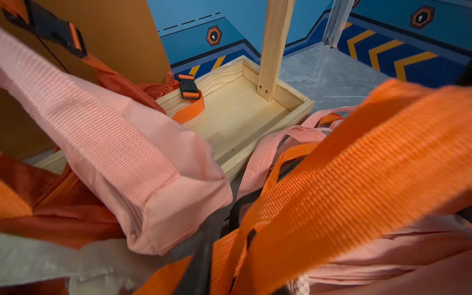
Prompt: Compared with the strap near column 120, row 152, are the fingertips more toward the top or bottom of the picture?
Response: bottom

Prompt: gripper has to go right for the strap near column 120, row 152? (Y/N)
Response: N

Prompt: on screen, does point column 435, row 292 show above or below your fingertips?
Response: below

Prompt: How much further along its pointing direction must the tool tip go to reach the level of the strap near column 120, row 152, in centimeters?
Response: 2.7 cm

